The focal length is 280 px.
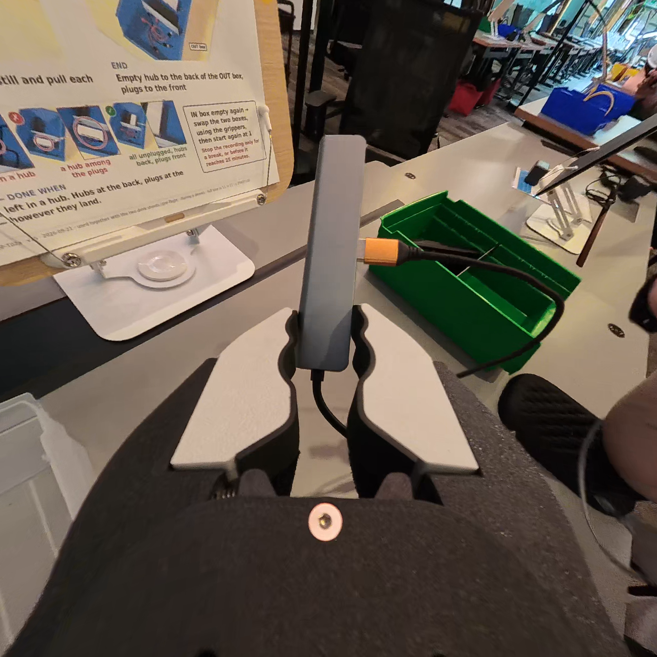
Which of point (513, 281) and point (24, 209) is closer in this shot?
point (24, 209)

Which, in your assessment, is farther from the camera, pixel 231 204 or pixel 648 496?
pixel 648 496

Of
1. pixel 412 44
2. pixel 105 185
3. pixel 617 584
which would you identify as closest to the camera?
pixel 105 185

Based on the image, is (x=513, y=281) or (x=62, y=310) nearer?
(x=62, y=310)

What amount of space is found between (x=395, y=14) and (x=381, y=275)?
1414mm

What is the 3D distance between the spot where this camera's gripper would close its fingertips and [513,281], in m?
0.513

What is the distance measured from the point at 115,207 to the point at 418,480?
301 millimetres

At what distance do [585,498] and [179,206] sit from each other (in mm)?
571

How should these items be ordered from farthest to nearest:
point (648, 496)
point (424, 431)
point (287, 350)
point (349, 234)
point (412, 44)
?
point (412, 44)
point (648, 496)
point (349, 234)
point (287, 350)
point (424, 431)

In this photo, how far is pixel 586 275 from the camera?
728 millimetres

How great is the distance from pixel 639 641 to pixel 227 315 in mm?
574

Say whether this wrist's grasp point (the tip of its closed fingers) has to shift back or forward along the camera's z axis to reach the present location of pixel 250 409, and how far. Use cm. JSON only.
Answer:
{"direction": "back", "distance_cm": 6.9}

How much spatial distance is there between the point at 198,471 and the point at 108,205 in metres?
0.270

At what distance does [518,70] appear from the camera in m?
4.814

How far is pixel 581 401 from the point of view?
1.432 feet

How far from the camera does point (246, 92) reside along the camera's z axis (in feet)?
0.920

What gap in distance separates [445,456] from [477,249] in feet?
1.862

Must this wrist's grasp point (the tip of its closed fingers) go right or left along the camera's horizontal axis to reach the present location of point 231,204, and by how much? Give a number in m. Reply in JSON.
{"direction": "left", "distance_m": 0.104}

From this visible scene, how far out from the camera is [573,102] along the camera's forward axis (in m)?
1.358

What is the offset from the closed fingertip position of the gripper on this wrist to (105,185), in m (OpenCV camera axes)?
(-0.183, -0.109, 0.084)

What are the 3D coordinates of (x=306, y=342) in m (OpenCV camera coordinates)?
(-0.011, 0.007, 0.137)

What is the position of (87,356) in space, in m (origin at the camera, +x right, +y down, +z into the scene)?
(-0.276, 0.032, 0.315)

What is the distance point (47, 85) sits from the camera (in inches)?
7.35

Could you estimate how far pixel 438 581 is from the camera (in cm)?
4.3

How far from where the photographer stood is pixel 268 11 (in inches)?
10.48

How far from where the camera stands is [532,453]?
0.364 meters

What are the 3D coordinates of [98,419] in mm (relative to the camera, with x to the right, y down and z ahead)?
(-237, 93, 283)
